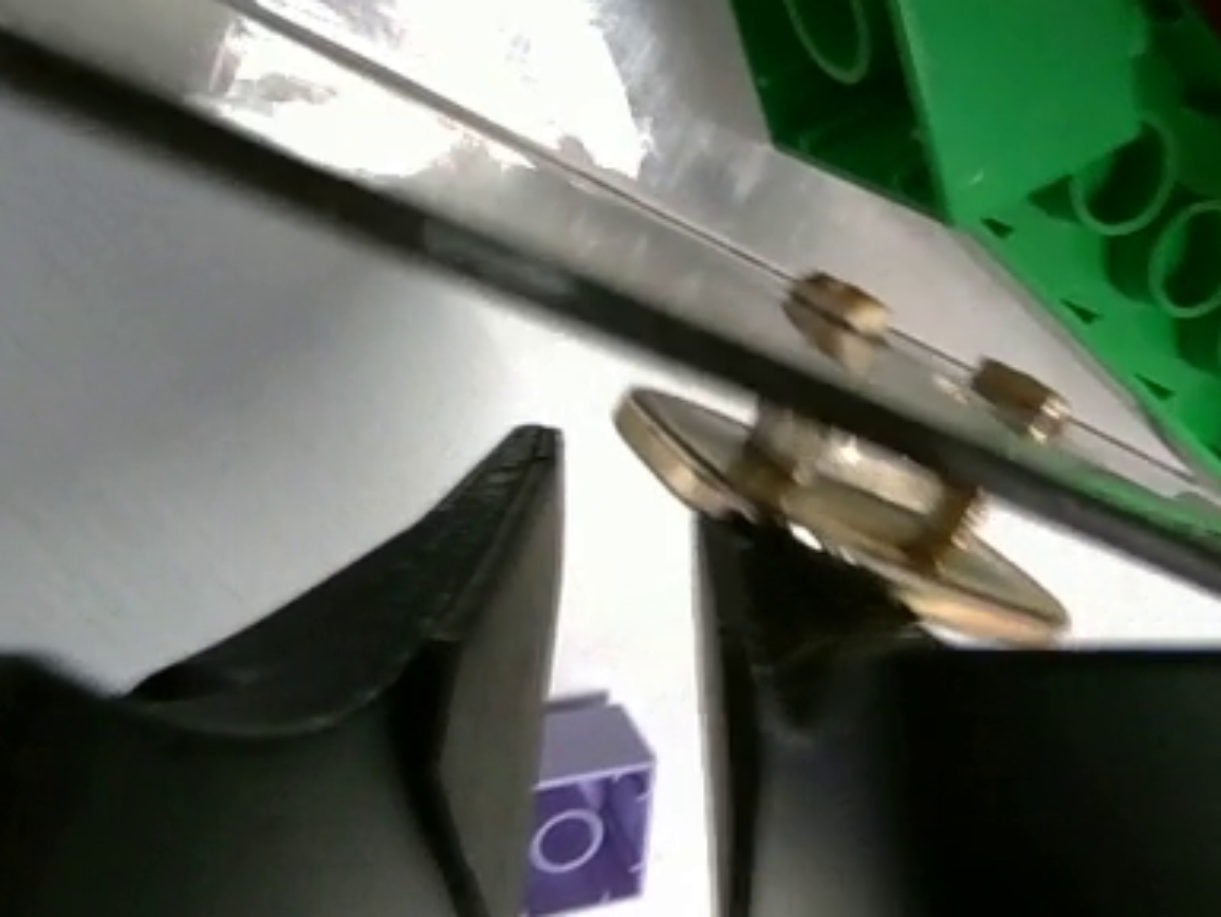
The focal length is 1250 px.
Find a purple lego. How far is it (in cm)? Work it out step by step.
Position in the image: (597, 775)
Edges: (582, 905), (604, 696)
Span in the image = √((604 - 582)² + (905 - 696)²) = 210 px
Actual span ≈ 3.8 cm
Distance from the camera = focal length · actual span / span in the image = 1250 · 3.8 / 210 = 22.6 cm
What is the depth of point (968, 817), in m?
0.031
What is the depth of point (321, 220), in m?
0.198
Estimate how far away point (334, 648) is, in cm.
8.2
